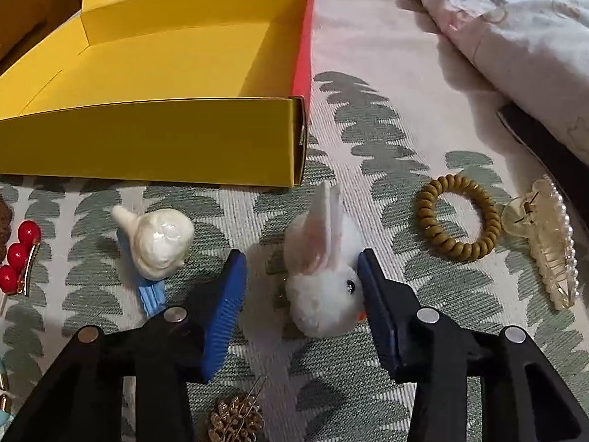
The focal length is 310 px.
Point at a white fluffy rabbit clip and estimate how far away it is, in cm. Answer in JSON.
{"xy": [322, 284], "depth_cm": 10.0}
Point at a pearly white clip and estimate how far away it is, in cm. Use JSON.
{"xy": [159, 242], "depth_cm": 11.4}
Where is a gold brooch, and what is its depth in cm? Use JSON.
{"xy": [231, 432], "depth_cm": 9.4}
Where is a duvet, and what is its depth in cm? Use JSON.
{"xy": [530, 12], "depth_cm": 21.5}
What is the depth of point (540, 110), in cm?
19.8
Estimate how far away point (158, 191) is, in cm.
15.9
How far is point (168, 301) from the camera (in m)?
0.129
